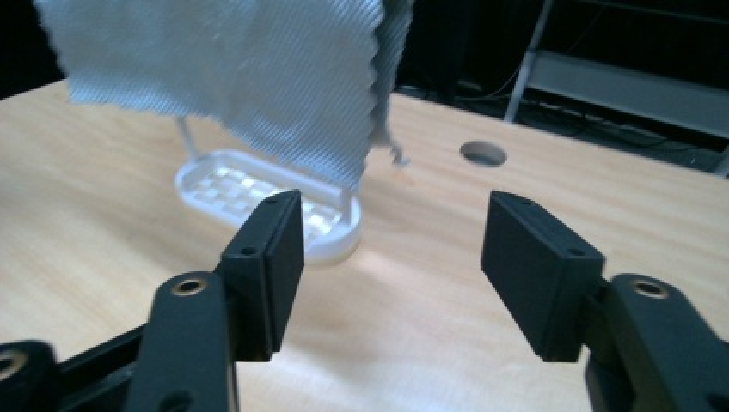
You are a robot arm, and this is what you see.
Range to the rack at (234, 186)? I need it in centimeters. Close to 32.3 centimeters.
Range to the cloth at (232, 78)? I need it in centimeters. Close to 22.6 centimeters.
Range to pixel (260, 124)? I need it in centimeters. Close to 23.2 centimeters.
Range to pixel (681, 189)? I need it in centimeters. Close to 36.1 centimeters.
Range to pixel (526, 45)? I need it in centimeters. Close to 172.2 centimeters.
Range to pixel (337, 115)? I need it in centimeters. Close to 19.9 centimeters.
